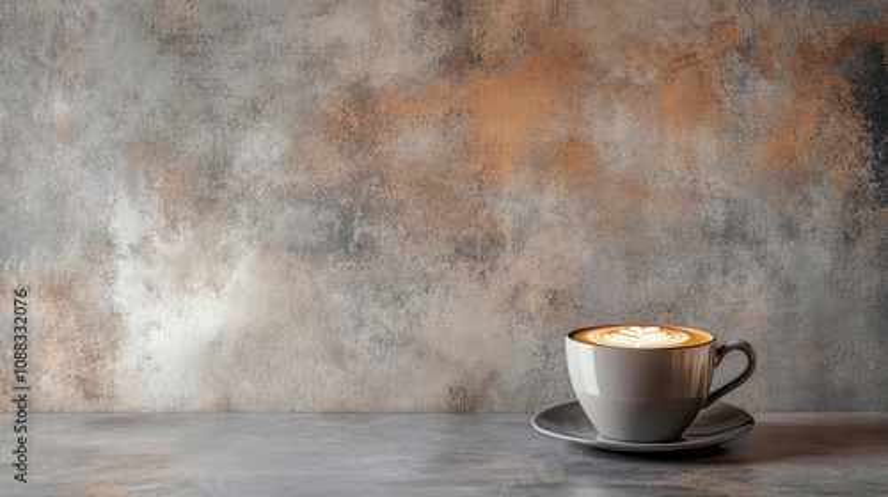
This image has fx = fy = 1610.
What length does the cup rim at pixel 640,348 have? 99 mm
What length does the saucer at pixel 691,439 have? 152 mm
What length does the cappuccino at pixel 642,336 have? 97 mm
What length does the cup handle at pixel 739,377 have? 53 mm
